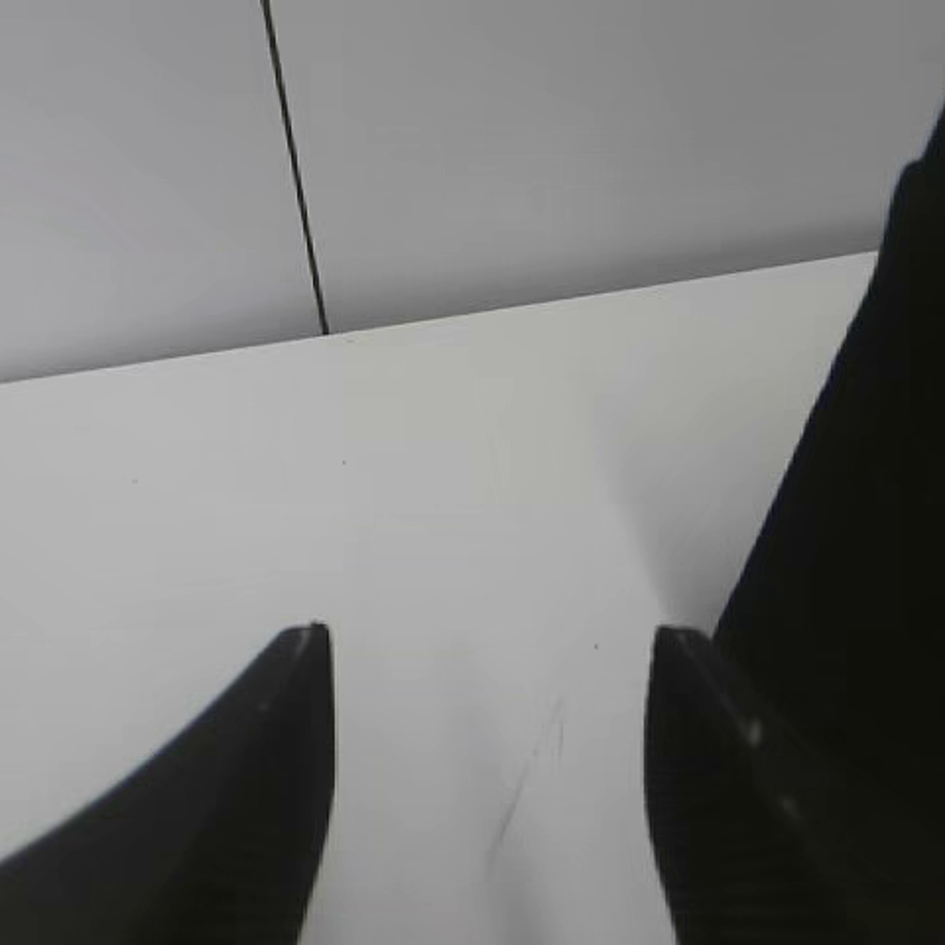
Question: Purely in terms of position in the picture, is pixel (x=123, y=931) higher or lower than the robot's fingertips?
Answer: lower

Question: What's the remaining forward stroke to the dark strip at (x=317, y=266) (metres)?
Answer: 0.390 metres

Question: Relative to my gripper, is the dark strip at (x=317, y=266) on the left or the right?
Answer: left

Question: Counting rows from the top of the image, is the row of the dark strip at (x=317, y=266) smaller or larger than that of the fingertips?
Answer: smaller

